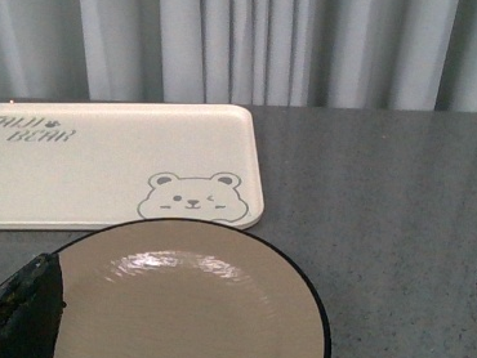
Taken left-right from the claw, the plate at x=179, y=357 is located 3.4 cm to the left.
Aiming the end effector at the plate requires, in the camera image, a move down.
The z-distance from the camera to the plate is 35.3 cm.
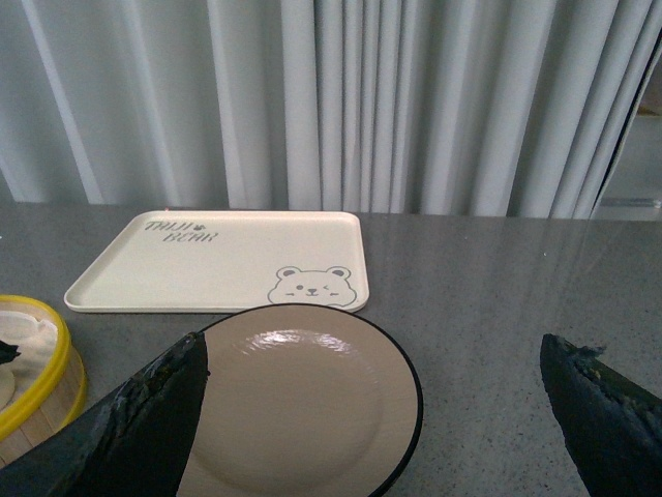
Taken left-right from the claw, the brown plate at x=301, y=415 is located 3.4 cm to the left.
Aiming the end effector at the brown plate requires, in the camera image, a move down.
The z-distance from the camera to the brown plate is 35.3 cm.
